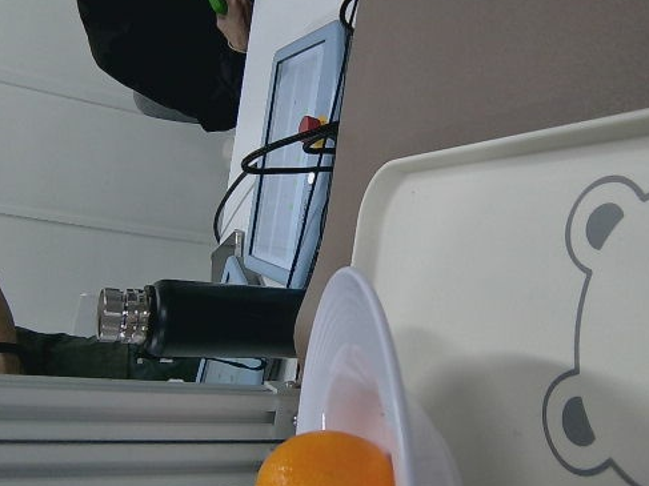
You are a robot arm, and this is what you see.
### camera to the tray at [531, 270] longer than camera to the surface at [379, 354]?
yes

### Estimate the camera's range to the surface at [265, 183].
about 82.6 cm

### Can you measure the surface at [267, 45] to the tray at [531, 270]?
about 83.8 cm

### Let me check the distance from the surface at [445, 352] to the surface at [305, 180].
about 43.0 cm

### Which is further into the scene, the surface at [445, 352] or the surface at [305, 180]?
the surface at [305, 180]

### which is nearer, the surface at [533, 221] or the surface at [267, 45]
the surface at [533, 221]

